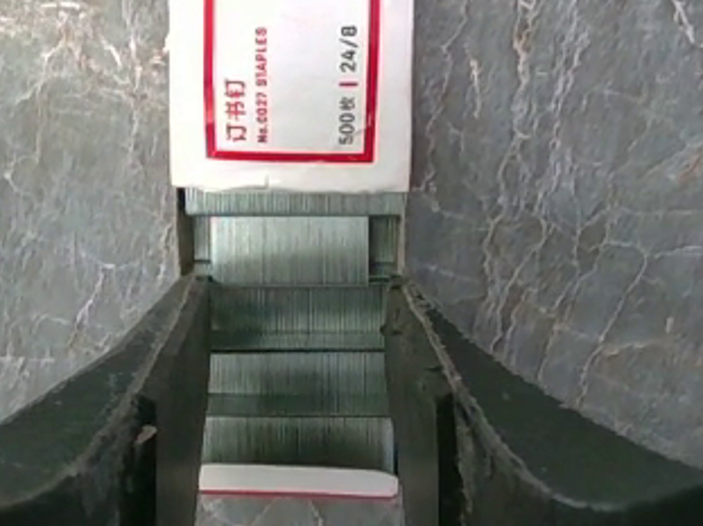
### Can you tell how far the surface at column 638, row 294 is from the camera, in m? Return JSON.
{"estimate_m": 0.161}

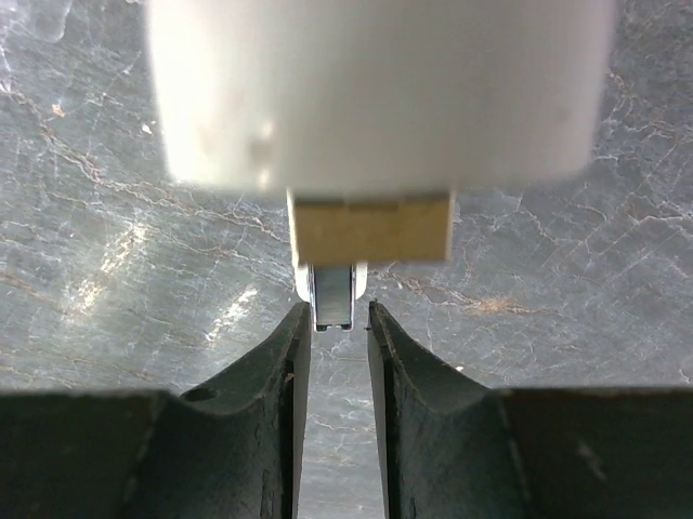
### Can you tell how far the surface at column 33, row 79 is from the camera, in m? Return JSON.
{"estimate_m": 0.123}

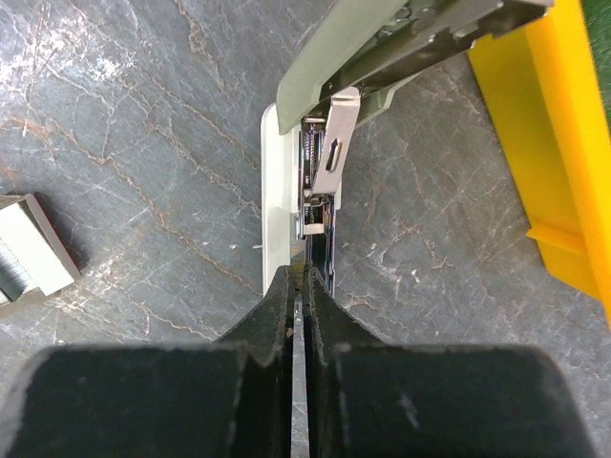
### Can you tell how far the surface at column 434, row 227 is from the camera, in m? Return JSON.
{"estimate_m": 0.202}

